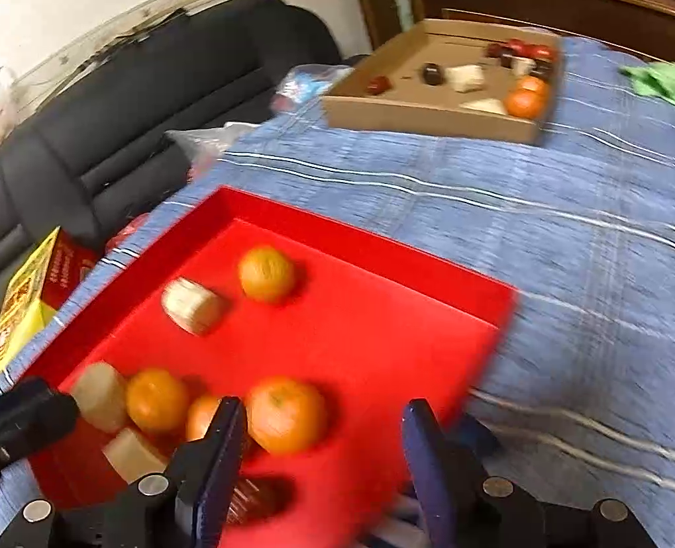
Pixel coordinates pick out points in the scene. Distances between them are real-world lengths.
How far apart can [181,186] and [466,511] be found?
106.7 cm

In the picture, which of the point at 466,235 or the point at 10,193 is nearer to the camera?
the point at 466,235

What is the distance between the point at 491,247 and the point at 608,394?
0.384 ft

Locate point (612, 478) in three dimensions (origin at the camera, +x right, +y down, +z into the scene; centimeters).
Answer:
(12.2, 8.6, 13.1)

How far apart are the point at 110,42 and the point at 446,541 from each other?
1.38m

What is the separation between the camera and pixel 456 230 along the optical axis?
25.9 cm

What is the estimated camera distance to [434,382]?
7.45 inches

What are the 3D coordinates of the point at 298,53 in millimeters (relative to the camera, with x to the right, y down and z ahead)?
(-110, -660, 1086)

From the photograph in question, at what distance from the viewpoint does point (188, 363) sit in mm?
230

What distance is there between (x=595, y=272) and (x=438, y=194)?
12.6 cm

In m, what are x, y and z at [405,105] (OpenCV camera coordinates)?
(0.058, -0.143, 0.322)

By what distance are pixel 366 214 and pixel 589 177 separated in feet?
0.57

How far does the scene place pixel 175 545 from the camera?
6.0 centimetres

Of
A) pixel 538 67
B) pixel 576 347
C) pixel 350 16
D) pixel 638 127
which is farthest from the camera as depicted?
pixel 350 16

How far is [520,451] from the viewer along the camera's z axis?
153 mm

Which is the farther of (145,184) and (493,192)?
(145,184)

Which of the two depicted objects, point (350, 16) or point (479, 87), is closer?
point (479, 87)

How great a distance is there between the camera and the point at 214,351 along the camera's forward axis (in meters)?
0.23

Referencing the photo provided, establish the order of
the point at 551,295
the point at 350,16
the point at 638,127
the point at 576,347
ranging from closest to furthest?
the point at 576,347
the point at 551,295
the point at 638,127
the point at 350,16

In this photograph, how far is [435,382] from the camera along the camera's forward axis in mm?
189

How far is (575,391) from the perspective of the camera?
0.17 metres

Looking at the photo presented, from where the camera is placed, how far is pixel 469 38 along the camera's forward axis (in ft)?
1.61

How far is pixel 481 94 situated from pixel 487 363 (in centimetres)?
31.4
